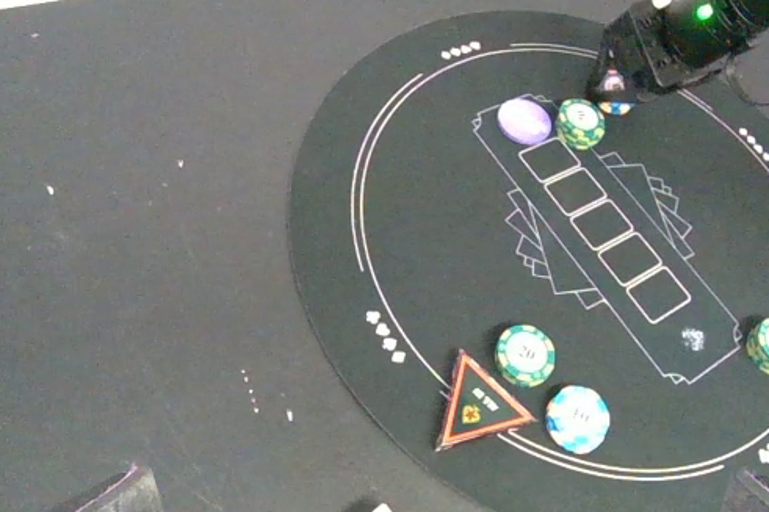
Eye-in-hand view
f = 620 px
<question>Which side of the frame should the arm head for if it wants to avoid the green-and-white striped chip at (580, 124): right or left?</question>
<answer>left</answer>
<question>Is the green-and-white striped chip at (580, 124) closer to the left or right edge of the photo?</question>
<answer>right</answer>
